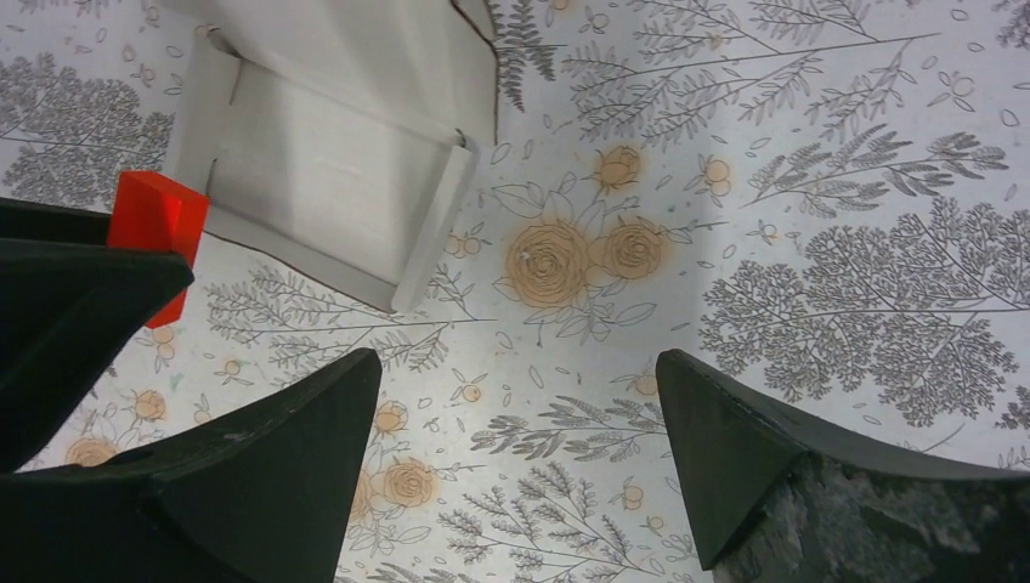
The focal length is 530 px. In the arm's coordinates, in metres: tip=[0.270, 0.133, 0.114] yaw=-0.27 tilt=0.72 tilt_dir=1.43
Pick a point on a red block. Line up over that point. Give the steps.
Red block: pixel (159, 215)
Going straight down, the gripper lands at: (545, 297)
Error right in the picture ≈ -0.124 m
Error up in the picture ≈ 0.042 m
Picture right, in the arm's axes = (cos(yaw), sin(yaw)) = (cos(-0.27), sin(-0.27)) = (0.964, -0.267)
Picture up, in the arm's axes = (-sin(yaw), cos(yaw)) = (0.267, 0.964)
Move = error right × picture right + error up × picture up = -0.124 × (0.964, -0.267) + 0.042 × (0.267, 0.964) = (-0.108, 0.074) m
Target = tip + move = (0.270, 0.133) + (-0.108, 0.074) = (0.162, 0.207) m
Distance to move = √((-0.108)² + 0.074²) = 0.131 m
Lined up already (within 0.02 m)? 0.131 ≥ 0.02, so no
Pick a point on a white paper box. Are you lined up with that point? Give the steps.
White paper box: pixel (330, 130)
Going straight down, the gripper lands at: (545, 297)
Error right in the picture ≈ -0.105 m
Error up in the picture ≈ 0.082 m
Picture right, in the arm's axes = (cos(yaw), sin(yaw)) = (cos(-0.27), sin(-0.27)) = (0.964, -0.267)
Picture up, in the arm's axes = (-sin(yaw), cos(yaw)) = (0.267, 0.964)
Move = error right × picture right + error up × picture up = -0.105 × (0.964, -0.267) + 0.082 × (0.267, 0.964) = (-0.079, 0.107) m
Target = tip + move = (0.270, 0.133) + (-0.079, 0.107) = (0.191, 0.240) m
Distance to move = √((-0.079)² + 0.107²) = 0.133 m
Lined up (within 0.02 m)? 0.133 ≥ 0.02, so no
